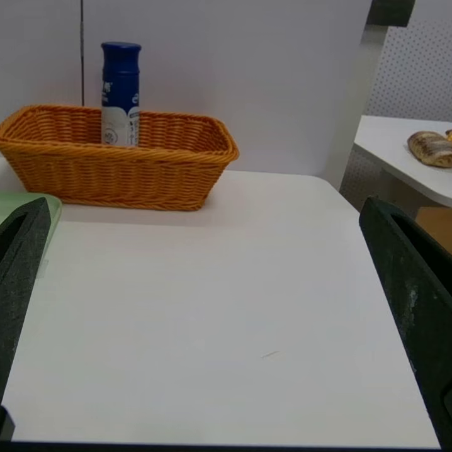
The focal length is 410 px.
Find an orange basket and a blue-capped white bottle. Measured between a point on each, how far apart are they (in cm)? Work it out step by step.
Orange basket: at (157, 175), depth ≈ 48.1 cm
Blue-capped white bottle: at (121, 53), depth ≈ 47.6 cm
Difference in the image plane ≈ 14.9 cm
Depth difference = 48.1 - 47.6 = 0.5 cm
Distance = sqrt(difference in the image plane^2 + depth difference^2) = sqrt(14.9^2 + 0.5^2) = 14.9 cm
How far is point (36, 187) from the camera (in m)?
0.506
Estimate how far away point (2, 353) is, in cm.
8.4
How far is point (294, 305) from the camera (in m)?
0.372
